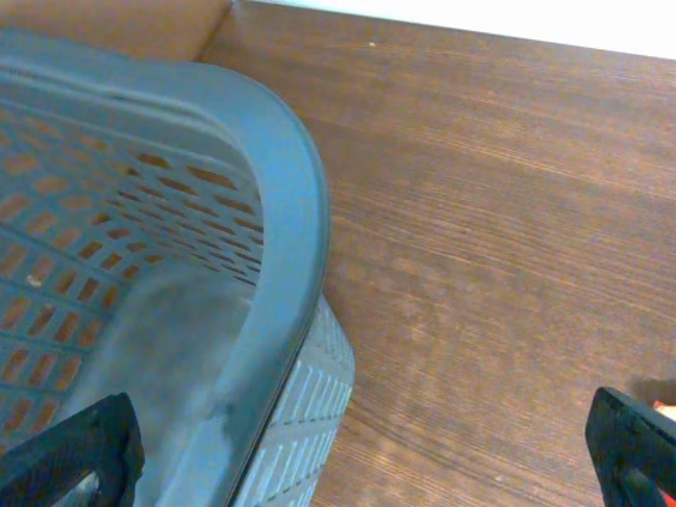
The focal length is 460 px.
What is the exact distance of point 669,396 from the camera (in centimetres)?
32.0

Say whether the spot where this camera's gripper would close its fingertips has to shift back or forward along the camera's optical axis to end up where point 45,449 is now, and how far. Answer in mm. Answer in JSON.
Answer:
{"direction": "back", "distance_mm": 20}

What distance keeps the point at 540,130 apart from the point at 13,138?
410mm

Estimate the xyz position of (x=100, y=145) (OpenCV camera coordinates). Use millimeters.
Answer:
(-117, -53, 232)

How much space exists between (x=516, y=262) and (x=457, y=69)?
22.0cm

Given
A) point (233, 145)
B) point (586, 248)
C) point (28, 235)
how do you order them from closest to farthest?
point (233, 145)
point (28, 235)
point (586, 248)

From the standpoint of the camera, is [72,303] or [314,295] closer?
[314,295]

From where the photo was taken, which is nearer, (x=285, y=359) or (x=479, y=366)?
(x=285, y=359)

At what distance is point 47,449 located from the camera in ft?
0.25

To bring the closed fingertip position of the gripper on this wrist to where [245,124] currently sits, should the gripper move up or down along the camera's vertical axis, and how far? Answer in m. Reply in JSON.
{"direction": "up", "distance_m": 0.075}

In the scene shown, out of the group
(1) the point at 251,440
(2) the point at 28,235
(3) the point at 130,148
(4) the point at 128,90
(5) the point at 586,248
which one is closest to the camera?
(1) the point at 251,440

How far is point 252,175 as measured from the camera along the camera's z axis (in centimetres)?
15.1

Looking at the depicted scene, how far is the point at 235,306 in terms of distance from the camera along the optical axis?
1.380ft

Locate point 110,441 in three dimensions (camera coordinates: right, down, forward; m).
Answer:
(-0.044, 0.037, 0.091)

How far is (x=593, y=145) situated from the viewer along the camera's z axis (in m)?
0.40

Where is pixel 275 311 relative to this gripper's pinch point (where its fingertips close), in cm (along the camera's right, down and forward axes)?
(-2.2, -1.8, 2.9)

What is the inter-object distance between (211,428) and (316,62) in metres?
0.49

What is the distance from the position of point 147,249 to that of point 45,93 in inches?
9.06

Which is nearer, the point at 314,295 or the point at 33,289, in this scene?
the point at 314,295

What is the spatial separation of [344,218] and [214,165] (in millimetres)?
264

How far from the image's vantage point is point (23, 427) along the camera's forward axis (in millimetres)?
369

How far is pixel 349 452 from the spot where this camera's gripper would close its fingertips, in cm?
30.0

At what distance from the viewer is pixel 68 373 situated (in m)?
0.40

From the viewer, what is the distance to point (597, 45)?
0.44 m

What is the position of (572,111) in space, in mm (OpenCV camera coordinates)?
(223, -135, 420)

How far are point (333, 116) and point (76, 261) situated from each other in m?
0.28

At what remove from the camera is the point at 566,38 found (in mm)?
447
